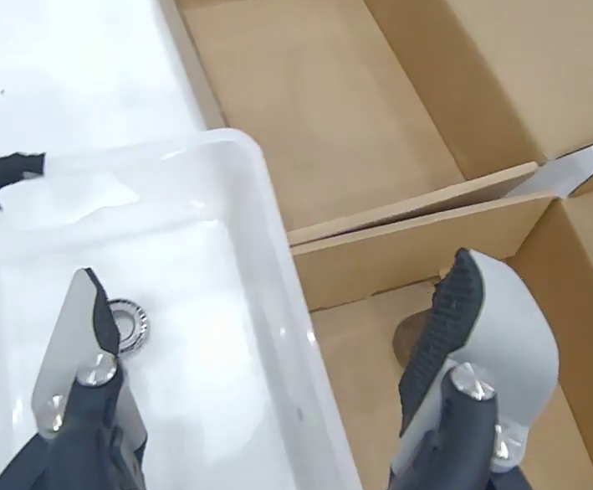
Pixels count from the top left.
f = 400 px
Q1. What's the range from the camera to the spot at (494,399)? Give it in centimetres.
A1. 8.1 cm

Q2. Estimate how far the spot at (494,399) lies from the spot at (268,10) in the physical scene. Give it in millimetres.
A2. 403 mm

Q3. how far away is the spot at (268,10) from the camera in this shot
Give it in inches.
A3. 15.1 in

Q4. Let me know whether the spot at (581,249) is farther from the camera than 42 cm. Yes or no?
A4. no

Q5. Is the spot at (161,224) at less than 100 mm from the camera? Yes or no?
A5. no

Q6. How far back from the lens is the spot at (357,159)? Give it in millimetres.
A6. 342 mm

